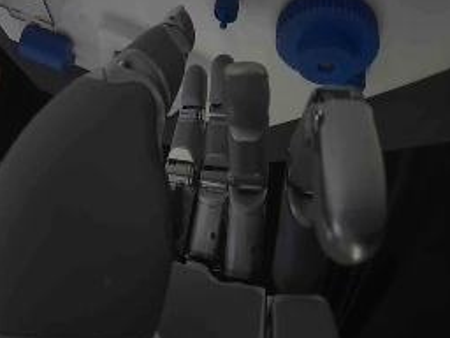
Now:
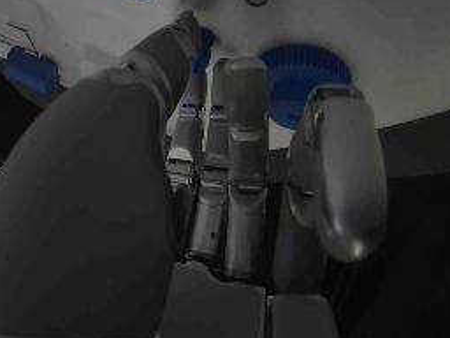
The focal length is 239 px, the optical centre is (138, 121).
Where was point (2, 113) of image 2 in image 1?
[15, 106]
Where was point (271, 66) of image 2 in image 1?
[300, 14]
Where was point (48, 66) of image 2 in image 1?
[63, 42]
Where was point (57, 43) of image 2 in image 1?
[73, 14]
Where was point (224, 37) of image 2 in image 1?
out of view
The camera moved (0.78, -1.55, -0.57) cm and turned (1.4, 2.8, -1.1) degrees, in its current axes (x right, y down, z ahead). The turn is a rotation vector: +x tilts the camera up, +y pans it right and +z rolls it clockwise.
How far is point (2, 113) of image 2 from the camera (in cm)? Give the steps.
Match in image 1: (15, 106)
Lens distortion: too large to triangulate
Estimated depth ≈ 138.3 cm
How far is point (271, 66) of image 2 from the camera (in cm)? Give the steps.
Match in image 1: (300, 14)
Lens distortion: too large to triangulate
Estimated depth ≈ 10.3 cm
